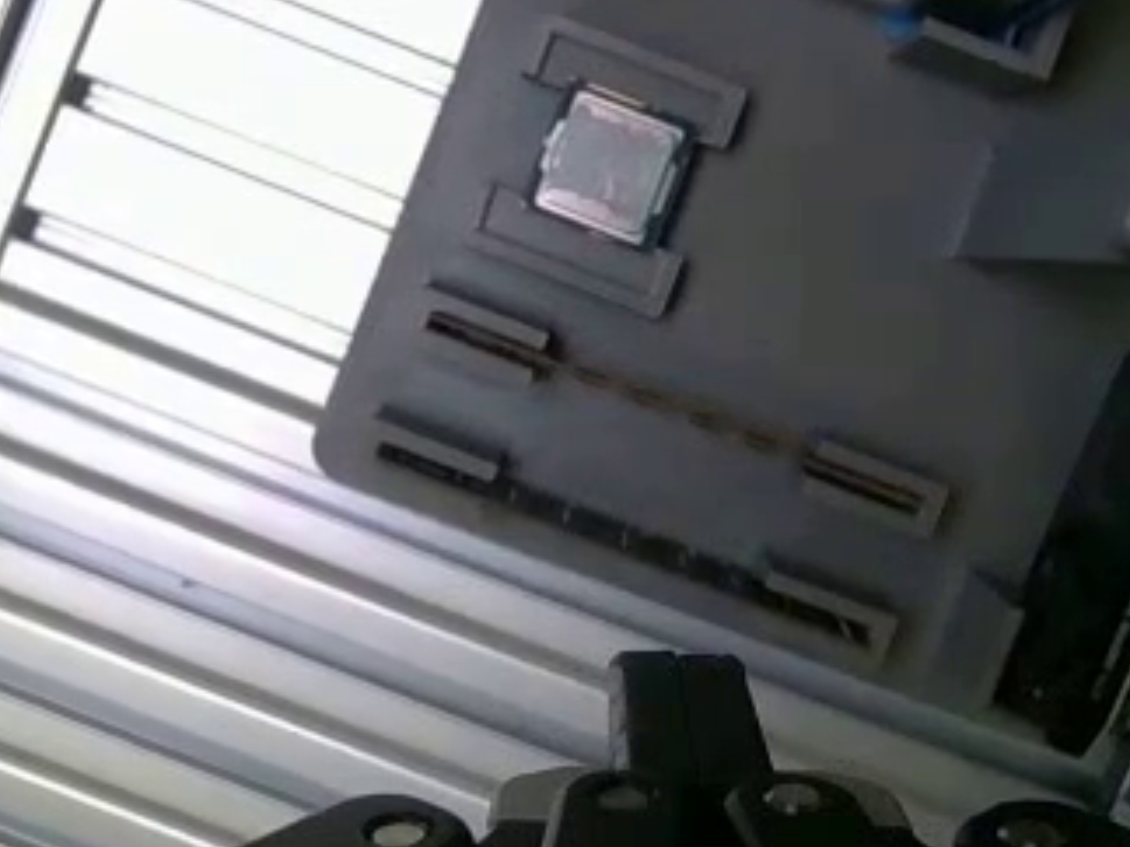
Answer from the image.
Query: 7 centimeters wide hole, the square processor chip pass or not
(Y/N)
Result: Y
